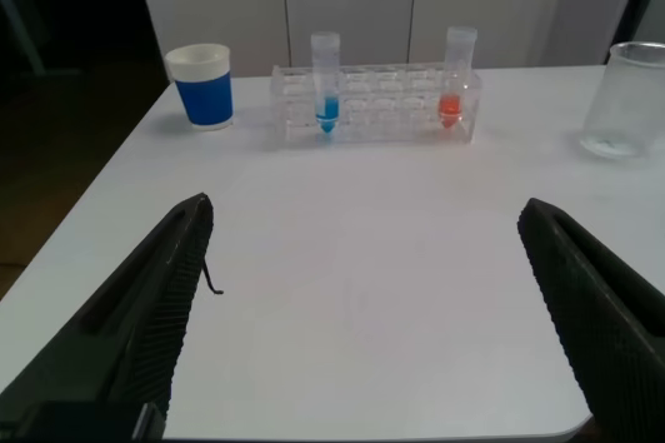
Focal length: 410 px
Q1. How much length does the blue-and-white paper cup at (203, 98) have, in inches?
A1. 4.2 inches

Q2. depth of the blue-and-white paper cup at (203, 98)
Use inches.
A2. 19.6 inches

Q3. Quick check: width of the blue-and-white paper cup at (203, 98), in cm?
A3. 6.3 centimeters

